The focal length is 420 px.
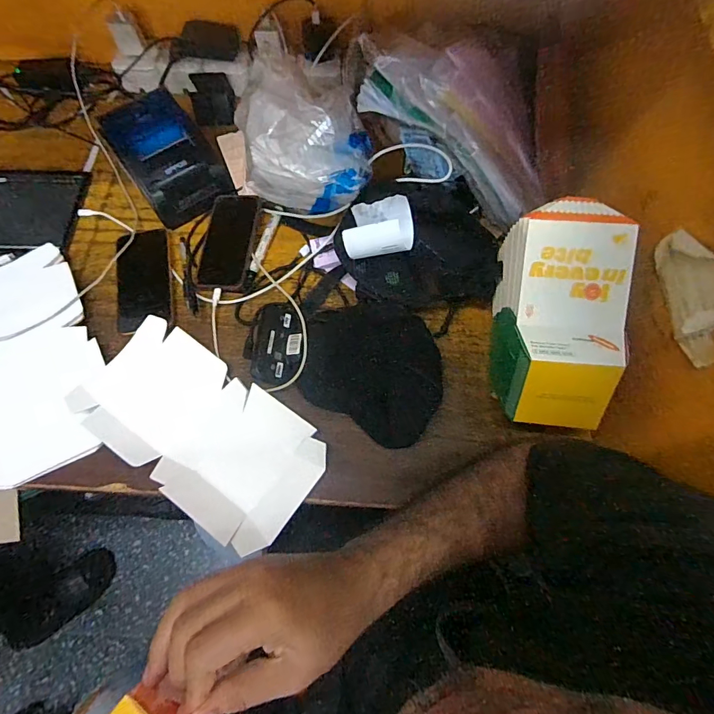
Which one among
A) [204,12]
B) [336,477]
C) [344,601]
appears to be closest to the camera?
[344,601]

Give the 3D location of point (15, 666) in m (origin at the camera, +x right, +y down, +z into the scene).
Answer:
(-0.896, 0.812, 1.112)

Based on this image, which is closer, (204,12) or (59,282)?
(59,282)

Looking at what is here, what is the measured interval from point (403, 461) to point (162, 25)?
0.827 metres

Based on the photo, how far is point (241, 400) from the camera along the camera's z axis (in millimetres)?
564

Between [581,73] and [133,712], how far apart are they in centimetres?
76.6

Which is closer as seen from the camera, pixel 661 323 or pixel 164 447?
pixel 661 323

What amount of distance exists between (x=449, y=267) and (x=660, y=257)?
0.812 feet

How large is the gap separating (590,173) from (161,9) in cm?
73.7

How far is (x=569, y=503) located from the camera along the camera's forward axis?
1.386ft

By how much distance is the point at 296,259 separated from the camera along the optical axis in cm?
65.8

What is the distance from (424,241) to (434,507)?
36.5 cm

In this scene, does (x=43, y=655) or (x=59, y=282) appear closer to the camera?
(x=59, y=282)

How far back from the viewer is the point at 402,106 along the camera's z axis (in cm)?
55.6

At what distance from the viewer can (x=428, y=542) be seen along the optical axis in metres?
0.363

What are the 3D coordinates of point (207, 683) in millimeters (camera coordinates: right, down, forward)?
(-92, 202, 263)

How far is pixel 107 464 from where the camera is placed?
0.561m

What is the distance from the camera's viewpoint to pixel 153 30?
28.62 inches

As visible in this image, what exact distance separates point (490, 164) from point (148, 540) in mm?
1293

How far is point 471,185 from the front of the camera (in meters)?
0.590

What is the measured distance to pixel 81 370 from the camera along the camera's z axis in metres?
0.563

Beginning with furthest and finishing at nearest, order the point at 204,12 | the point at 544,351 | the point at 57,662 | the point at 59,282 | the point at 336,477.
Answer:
1. the point at 57,662
2. the point at 204,12
3. the point at 59,282
4. the point at 336,477
5. the point at 544,351

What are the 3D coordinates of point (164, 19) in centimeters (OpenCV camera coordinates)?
(-32.6, -57.3, 72.0)
